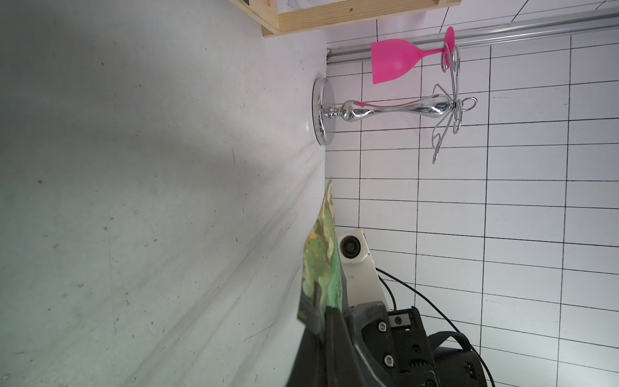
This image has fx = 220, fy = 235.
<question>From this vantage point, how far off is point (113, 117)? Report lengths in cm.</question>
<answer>Estimated at 12.7 cm.</answer>
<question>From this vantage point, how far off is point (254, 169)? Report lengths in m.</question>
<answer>Around 0.276 m.</answer>
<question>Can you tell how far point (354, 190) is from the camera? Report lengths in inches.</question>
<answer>26.0 in.</answer>
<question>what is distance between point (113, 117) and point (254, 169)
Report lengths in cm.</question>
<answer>Approximately 15.4 cm.</answer>
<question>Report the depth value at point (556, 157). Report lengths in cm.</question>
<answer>It's about 52.2 cm away.</answer>
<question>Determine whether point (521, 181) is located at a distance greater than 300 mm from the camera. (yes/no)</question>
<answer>yes</answer>
